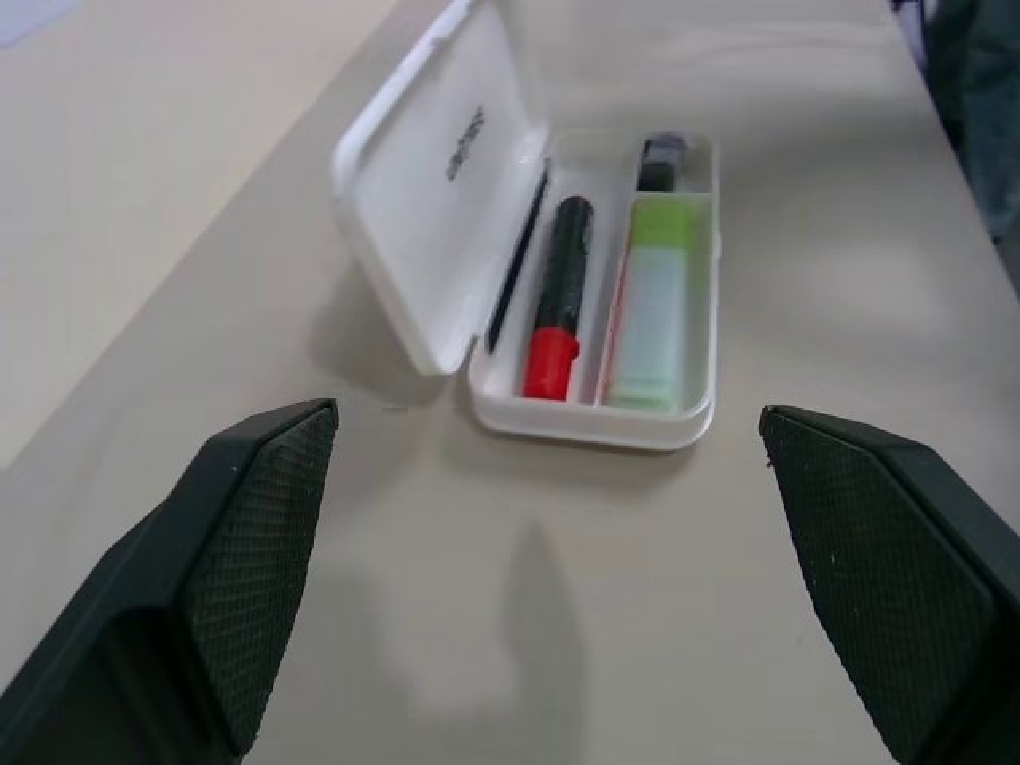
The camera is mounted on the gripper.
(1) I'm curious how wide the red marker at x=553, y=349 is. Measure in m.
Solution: Probably around 0.015m.
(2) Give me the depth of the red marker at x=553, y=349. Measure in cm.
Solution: About 22.5cm from the camera.
